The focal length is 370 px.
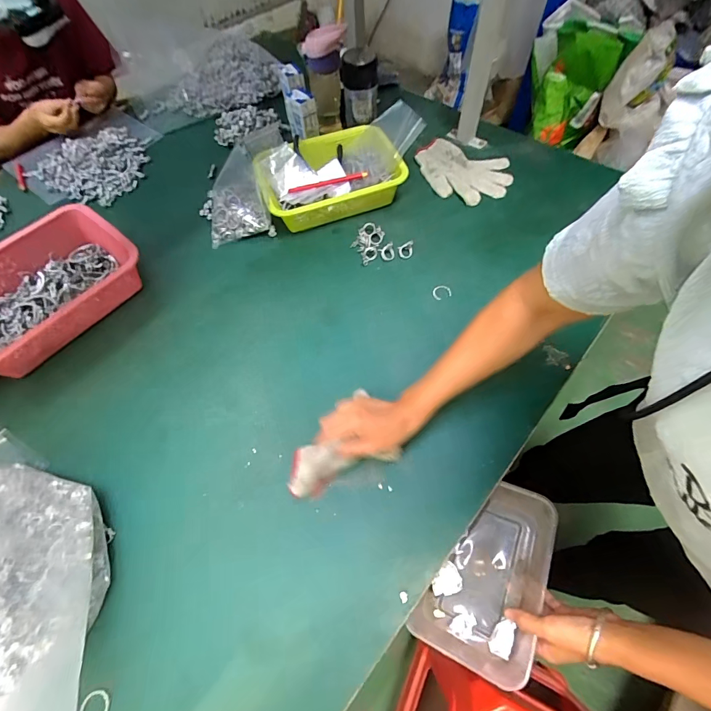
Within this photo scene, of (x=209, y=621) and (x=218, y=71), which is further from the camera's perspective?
(x=218, y=71)

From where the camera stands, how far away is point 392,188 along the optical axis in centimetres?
68.2

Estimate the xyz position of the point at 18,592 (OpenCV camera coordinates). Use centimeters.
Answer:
(-33.9, 23.9, 37.2)

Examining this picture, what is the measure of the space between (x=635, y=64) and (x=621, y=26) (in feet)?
0.723

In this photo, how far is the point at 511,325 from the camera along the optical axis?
0.420m

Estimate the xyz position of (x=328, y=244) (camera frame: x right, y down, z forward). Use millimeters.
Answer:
(-51, -213, 708)

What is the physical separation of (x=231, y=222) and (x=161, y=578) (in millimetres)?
590

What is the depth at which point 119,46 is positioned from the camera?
3.495 feet

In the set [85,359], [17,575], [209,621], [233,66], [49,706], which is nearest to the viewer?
[49,706]

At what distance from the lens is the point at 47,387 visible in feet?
1.952

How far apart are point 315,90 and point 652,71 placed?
1122 millimetres

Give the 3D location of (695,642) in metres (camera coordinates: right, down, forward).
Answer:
(0.310, 0.262, 0.336)

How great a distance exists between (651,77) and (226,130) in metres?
1.328

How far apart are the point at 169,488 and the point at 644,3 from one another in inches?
79.10

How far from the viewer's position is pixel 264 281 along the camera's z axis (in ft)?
2.256

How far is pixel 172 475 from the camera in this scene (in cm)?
51.2

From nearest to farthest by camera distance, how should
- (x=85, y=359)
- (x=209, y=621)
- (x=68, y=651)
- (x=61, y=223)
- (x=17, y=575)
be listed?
(x=68, y=651) → (x=17, y=575) → (x=209, y=621) → (x=85, y=359) → (x=61, y=223)

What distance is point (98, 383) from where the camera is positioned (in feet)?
1.931

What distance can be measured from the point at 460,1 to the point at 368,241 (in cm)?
176.3

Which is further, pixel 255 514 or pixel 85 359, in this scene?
pixel 85 359

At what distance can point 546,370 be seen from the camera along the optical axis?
1.842ft

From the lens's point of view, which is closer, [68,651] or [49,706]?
[49,706]

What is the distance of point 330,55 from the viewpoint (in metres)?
0.762
